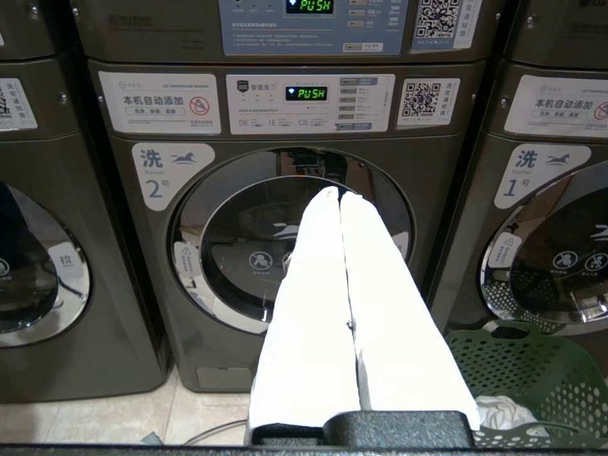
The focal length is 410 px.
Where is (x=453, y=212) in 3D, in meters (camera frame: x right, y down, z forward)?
(0.336, -0.035, 0.940)

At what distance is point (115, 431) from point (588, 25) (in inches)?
55.97

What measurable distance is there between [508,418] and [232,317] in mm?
841

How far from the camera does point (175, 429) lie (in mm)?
1180

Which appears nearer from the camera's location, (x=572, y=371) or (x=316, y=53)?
(x=316, y=53)

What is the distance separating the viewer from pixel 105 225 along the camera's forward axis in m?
0.871

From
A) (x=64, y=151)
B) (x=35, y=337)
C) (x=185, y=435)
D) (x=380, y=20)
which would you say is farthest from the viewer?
(x=185, y=435)

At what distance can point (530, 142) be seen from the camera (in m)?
0.774

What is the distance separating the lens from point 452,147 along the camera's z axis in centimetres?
80.6

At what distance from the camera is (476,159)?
835mm

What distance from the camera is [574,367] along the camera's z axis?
1.093 meters

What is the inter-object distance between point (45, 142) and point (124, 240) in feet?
0.919

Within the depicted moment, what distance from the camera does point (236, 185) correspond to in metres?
0.806

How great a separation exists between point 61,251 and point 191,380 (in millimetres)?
554

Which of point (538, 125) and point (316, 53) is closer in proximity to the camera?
point (316, 53)

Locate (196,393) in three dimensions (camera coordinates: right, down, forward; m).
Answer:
(-0.332, 0.508, 1.268)

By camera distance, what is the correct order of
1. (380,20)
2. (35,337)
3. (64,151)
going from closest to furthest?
(380,20) < (64,151) < (35,337)

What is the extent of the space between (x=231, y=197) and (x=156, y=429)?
2.556ft

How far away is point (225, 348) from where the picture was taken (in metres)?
1.119

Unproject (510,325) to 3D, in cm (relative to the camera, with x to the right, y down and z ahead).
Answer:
(53.5, 25.2, 107.7)

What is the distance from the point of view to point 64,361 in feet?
3.645

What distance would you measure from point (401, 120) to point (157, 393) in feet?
3.511
